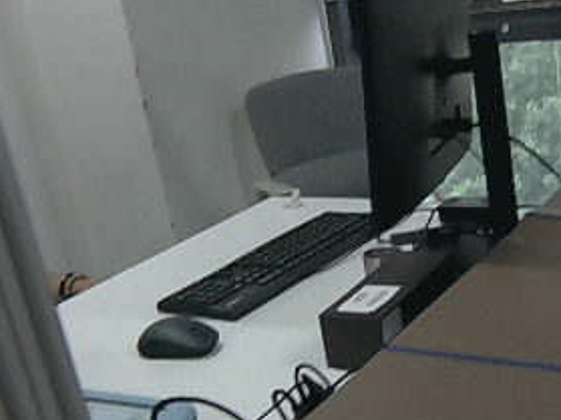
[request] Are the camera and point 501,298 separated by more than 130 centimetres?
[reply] No.
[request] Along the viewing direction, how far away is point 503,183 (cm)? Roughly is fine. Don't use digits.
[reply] One hundred thirty-one centimetres.
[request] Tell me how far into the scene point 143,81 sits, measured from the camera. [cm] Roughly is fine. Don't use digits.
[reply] Two hundred forty-five centimetres.
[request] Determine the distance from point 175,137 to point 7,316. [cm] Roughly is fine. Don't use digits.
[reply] Two hundred six centimetres.
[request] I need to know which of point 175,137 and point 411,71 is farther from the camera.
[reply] Point 175,137.
